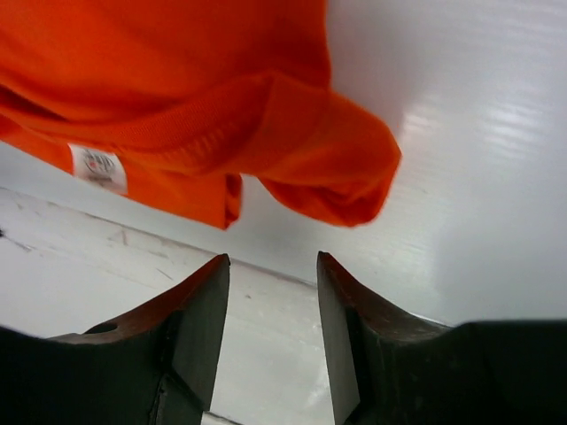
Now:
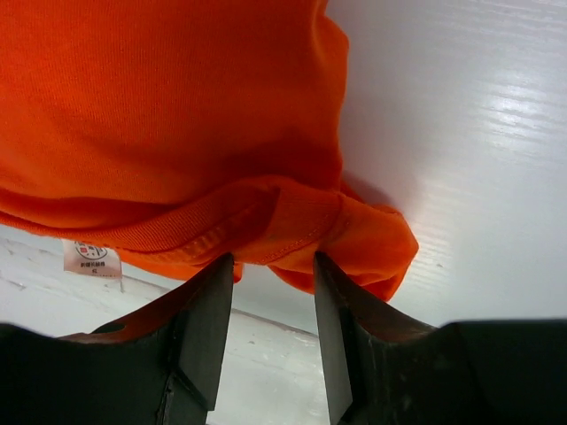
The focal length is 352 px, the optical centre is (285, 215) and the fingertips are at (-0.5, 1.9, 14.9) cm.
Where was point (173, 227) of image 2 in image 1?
[177, 121]
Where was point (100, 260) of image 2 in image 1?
[107, 176]
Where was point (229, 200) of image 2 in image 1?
[229, 96]
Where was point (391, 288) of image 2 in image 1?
[376, 203]
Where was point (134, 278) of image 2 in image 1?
[136, 228]
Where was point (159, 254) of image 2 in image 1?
[164, 153]
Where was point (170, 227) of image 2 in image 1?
[175, 122]
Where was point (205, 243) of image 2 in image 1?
[206, 145]
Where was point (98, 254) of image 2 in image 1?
[106, 169]
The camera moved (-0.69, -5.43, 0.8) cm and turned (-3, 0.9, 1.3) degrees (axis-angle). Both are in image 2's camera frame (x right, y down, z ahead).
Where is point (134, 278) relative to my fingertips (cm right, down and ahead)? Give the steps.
Same point in image 1: (136, 228)
Lens distortion: small
Without the rotation = (136, 228) rotated by (3, -0.9, -1.3) degrees = (130, 213)
Shift in y = 213 − 278 = -65 px
Pixels from centre = 213 − 215 = -2 px
Depth = (focal length × move down − pixels from centre × move ahead) / shift = (352 × (-5.43) − (-2) × 0.8) / (-65) = (-1911.36 − (-1.6)) / (-65) = -1909.76 / (-65) = 29.4 cm
Right of the camera = (x − centre x) × depth / focal length = (134 − 285) × 29.4 / 352 = -12.6 cm
Down from the camera = (y − centre y) × depth / focal length = (278 − 215) × 29.4 / 352 = 5.3 cm
From the fingertips = (right, down, depth) − fingertips = (-12.6, 5.3, 29.4) − (-0.5, 1.9, 14.9) = (-12.1, 3.4, 14.5) cm
Would closing now pinch that exact spot? no
